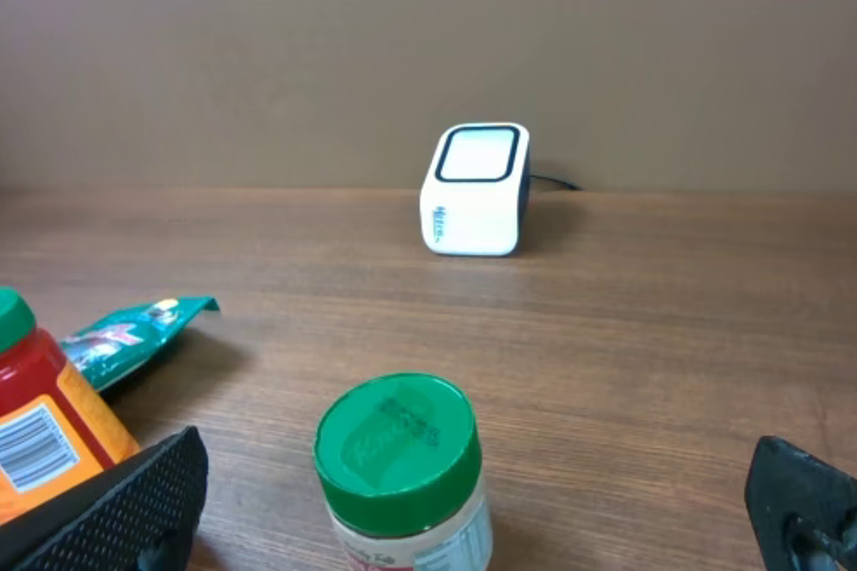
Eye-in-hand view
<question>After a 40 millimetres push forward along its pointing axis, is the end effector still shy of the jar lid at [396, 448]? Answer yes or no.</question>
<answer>yes</answer>
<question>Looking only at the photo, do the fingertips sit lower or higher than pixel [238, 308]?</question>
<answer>lower</answer>
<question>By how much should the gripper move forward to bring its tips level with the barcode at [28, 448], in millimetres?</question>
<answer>119</answer>
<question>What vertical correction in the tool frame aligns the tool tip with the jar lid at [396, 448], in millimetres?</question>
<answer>down: 85</answer>
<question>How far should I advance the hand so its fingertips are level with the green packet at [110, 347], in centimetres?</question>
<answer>23.7</answer>
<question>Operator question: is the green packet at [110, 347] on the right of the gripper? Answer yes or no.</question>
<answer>no</answer>
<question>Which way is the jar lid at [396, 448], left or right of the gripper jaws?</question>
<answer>left</answer>
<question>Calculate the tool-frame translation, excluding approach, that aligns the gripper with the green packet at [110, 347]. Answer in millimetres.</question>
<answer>left: 244 and down: 137</answer>
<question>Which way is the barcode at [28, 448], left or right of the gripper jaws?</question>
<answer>left</answer>
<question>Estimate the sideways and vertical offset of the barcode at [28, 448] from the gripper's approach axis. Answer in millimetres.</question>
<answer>left: 202 and down: 111</answer>
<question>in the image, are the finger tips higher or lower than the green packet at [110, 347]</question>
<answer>lower</answer>
